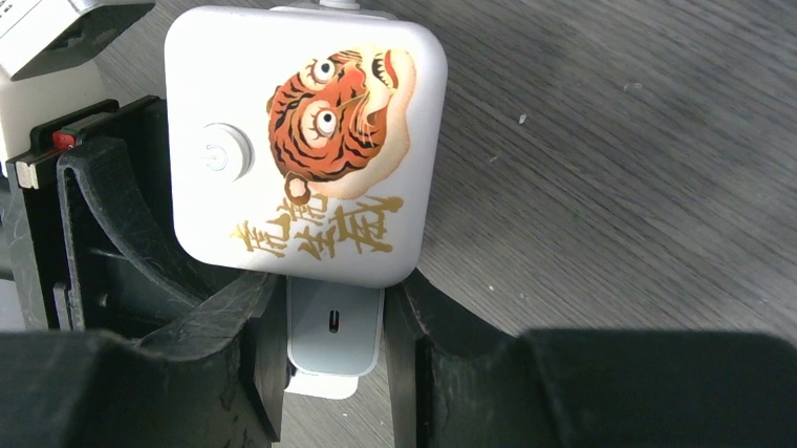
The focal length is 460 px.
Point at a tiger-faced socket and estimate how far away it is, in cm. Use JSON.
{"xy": [306, 145], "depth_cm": 8.8}
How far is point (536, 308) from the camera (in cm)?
17.0
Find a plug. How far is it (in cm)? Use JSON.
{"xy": [332, 352], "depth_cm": 12.6}
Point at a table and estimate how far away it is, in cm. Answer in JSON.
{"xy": [600, 102], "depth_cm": 14.2}
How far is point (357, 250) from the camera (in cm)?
9.5
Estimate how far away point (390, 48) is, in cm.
8.1
